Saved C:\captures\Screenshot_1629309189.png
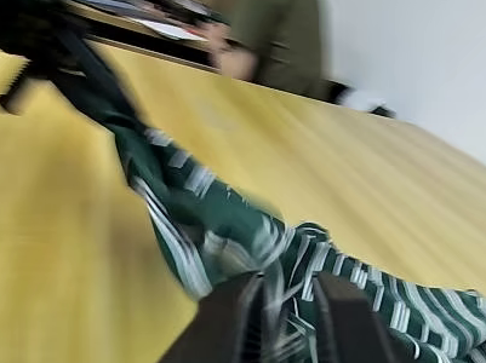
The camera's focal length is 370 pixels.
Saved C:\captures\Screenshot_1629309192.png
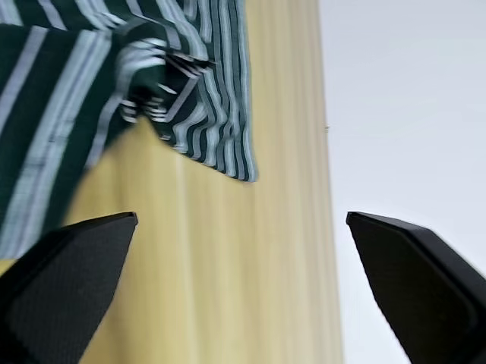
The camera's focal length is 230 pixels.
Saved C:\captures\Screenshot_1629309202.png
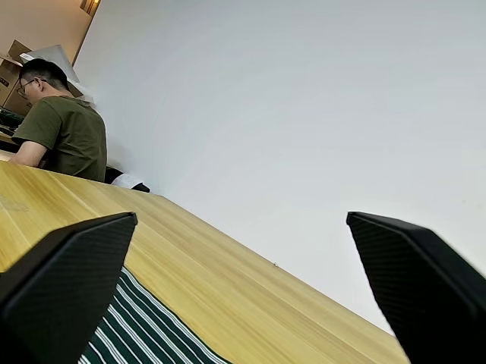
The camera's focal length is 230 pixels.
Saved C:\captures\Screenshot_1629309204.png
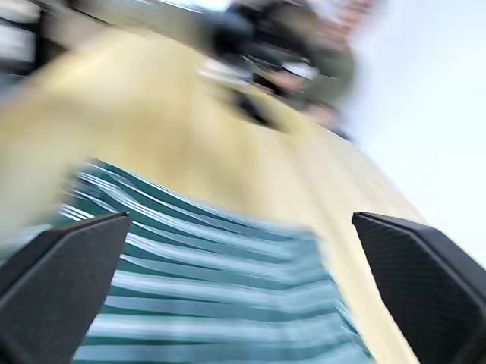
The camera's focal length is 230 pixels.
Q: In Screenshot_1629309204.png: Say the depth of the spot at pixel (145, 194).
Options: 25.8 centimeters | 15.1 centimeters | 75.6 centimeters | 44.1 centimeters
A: 25.8 centimeters
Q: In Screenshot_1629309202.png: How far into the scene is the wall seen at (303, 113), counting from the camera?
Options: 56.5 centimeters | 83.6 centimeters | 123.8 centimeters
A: 83.6 centimeters
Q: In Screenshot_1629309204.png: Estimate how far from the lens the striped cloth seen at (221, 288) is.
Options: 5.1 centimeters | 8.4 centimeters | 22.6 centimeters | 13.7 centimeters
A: 22.6 centimeters
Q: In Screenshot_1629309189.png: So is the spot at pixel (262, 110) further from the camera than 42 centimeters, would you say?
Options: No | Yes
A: Yes
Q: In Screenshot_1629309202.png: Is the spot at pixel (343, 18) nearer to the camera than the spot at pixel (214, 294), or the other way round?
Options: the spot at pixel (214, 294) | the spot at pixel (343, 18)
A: the spot at pixel (214, 294)
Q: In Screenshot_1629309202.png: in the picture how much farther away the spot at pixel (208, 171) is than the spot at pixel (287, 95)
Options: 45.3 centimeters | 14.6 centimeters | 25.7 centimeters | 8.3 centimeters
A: 14.6 centimeters
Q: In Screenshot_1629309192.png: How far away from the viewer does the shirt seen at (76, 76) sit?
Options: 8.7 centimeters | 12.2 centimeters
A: 12.2 centimeters
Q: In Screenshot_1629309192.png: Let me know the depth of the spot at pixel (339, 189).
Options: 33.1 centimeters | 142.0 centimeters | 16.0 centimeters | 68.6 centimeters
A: 68.6 centimeters
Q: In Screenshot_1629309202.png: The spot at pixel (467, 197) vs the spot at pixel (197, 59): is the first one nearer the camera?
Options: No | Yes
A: Yes
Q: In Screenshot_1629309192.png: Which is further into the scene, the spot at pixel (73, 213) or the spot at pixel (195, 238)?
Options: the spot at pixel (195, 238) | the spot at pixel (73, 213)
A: the spot at pixel (195, 238)
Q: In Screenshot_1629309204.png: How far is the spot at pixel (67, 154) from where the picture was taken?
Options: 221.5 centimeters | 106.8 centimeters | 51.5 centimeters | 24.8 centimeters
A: 24.8 centimeters
